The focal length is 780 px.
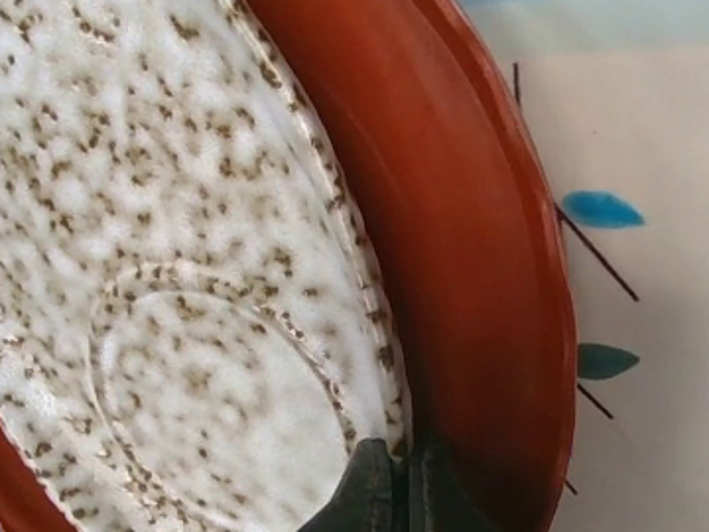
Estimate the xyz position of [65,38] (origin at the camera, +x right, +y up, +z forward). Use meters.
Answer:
(-0.051, 0.040, 0.147)

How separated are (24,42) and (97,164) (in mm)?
25

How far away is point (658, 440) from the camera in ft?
0.41

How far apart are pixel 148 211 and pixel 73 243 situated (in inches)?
0.89

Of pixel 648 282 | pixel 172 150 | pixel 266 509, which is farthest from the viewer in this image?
pixel 266 509

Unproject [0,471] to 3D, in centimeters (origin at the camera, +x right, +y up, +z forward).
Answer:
(-8.8, -5.1, 19.3)

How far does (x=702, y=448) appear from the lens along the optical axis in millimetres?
121

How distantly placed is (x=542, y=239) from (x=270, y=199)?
48 mm

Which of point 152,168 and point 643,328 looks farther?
point 152,168

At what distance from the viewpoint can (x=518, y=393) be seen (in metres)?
0.12

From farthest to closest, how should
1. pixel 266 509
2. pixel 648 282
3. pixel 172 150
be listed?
pixel 266 509, pixel 172 150, pixel 648 282

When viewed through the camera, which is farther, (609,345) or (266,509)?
(266,509)

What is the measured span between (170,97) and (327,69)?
3.1 centimetres

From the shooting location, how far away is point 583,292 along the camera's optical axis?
0.411 feet

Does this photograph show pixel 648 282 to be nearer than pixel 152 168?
Yes

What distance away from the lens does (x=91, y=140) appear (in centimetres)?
15.3

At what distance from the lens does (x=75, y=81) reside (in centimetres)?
14.9

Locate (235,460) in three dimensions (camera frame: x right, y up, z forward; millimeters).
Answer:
(-26, -42, 167)

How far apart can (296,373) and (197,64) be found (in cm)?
5.8

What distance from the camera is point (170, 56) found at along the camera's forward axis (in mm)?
137

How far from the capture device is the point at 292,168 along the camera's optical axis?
0.13 meters

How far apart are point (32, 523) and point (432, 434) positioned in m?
0.12

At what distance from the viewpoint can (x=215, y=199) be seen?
0.472 feet
